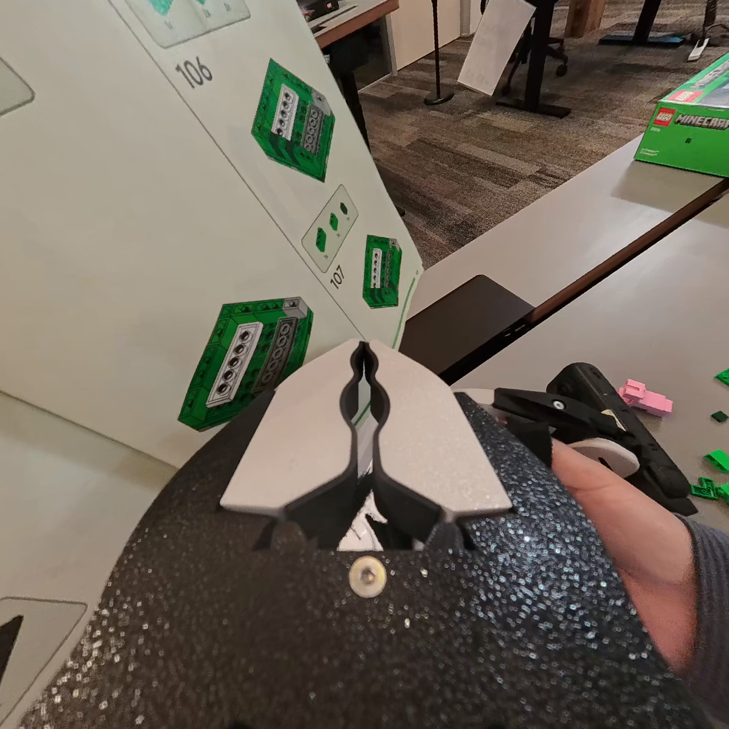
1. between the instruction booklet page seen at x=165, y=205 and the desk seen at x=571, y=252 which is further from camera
desk
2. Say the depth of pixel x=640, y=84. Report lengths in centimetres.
192.8
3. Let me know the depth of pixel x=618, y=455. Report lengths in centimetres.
18.7
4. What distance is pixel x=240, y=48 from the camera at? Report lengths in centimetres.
10.4
